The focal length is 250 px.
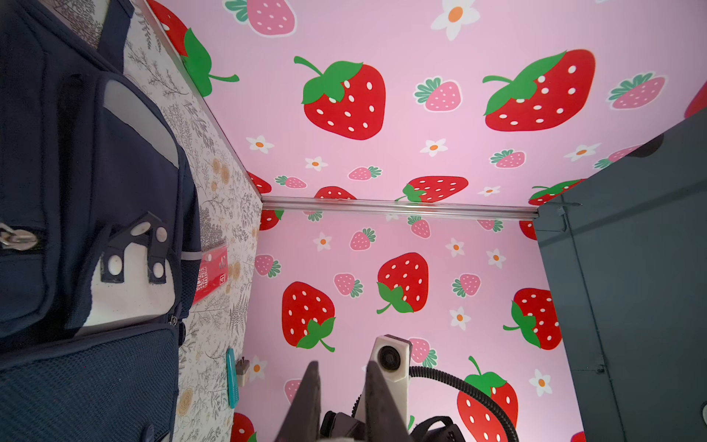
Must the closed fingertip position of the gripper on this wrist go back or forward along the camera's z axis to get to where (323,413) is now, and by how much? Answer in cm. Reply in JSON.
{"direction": "back", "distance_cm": 2.6}

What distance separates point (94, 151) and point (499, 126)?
64.5 centimetres

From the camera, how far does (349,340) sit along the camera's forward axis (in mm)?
732

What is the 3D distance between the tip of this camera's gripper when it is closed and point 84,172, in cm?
21.1

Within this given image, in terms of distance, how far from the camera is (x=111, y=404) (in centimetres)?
16.8

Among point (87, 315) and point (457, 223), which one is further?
point (457, 223)

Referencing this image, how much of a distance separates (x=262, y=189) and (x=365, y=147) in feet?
1.234

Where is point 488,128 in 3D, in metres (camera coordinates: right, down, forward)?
(0.317, -0.210, 0.538)

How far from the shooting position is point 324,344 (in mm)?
727

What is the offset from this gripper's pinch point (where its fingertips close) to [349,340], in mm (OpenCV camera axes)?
(19, 251, 638)

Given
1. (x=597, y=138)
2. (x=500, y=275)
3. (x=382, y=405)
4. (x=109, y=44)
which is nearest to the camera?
(x=382, y=405)

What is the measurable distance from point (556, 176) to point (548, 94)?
1.116 feet

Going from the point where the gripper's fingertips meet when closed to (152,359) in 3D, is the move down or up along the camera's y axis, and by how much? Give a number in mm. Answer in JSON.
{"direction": "down", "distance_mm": 53}

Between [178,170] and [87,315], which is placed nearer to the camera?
[87,315]

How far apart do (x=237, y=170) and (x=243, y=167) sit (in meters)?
0.091

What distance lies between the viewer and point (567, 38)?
0.372 metres

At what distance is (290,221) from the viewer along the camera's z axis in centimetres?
84.5

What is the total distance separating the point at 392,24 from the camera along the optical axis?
357 millimetres

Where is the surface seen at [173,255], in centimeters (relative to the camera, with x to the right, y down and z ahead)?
(-18.5, 2.4, 26.9)

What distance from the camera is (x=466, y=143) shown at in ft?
1.905

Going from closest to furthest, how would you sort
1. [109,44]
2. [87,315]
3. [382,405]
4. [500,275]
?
[382,405] → [87,315] → [109,44] → [500,275]

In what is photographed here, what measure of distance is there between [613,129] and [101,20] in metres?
0.883

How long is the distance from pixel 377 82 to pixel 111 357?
48.2cm

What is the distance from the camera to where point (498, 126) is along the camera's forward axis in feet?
1.746

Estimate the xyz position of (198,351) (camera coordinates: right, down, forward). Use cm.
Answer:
(-26.9, 20.7, 45.8)

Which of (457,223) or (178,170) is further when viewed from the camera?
(457,223)

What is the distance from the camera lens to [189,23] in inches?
14.11
